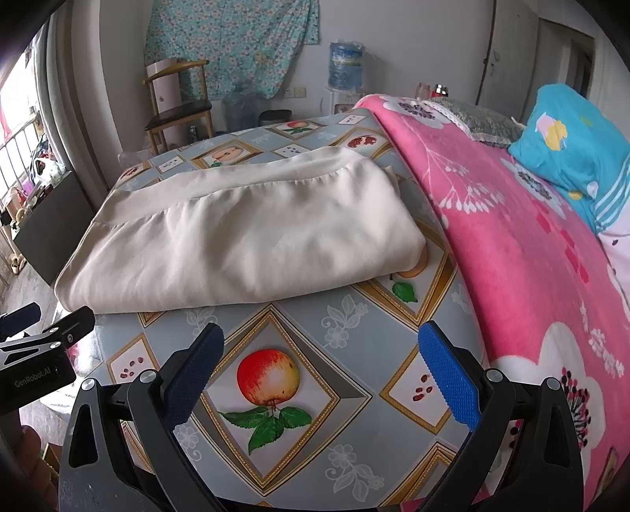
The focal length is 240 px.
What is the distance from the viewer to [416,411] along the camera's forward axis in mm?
135

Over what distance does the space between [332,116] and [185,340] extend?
22.91 inches

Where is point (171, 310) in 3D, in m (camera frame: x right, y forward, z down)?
(-0.134, 0.182, 0.047)

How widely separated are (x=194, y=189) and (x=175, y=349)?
191mm

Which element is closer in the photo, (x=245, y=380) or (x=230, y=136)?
(x=245, y=380)

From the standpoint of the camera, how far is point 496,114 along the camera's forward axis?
24.06 inches

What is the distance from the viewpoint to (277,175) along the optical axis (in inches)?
10.64

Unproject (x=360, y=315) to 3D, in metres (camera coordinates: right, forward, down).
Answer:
(0.031, 0.188, 0.046)

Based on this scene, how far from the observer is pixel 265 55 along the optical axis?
4.119 ft

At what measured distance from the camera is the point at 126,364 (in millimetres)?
141

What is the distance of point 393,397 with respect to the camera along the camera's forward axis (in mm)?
144

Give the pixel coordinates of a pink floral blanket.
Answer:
(531, 256)

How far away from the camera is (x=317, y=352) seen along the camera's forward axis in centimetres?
16.8

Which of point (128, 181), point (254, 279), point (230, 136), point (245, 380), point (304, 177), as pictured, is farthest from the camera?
point (230, 136)

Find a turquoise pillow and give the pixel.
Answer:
[570,133]

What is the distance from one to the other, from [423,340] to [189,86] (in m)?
2.062

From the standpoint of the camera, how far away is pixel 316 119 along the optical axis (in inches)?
20.79

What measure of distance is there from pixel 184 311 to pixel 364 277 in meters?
0.158

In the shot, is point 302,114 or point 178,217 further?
point 302,114
